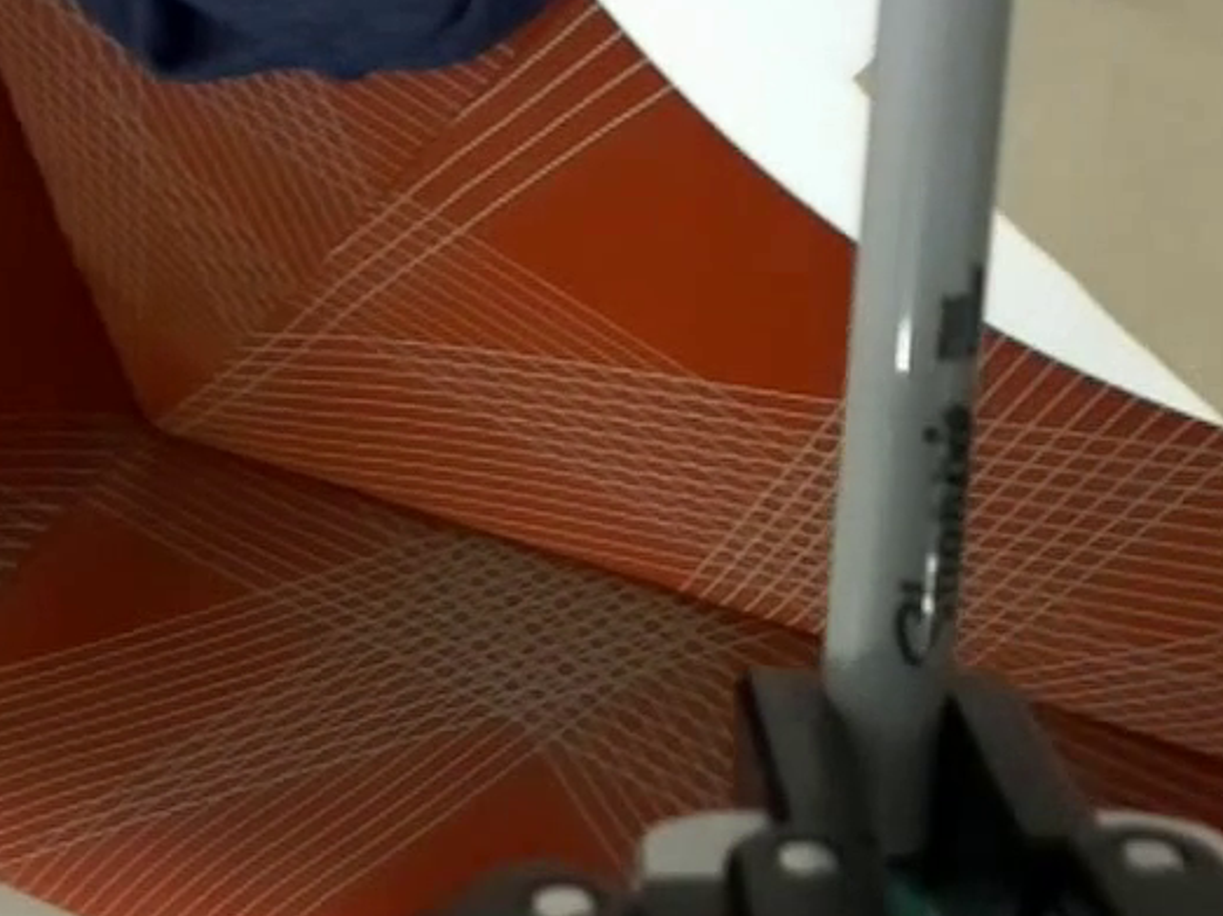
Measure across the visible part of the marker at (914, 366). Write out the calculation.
Real size ≈ 1.1 cm
Edge pixels: (848, 361), (979, 372)
Apparent size = √((979 − 848)² + (372 − 361)²) = 131 px
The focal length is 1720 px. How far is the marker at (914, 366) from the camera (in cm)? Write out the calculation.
Distance = focal length × real size ÷ apparent size = 1720 × 1.1 ÷ 131 = 14.4 cm
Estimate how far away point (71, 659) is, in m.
1.204
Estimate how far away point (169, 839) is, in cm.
112.8
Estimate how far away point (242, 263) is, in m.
1.111
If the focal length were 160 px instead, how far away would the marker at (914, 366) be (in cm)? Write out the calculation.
Distance = focal length × real size ÷ apparent size = 160 × 1.1 ÷ 131 = 1.3 cm
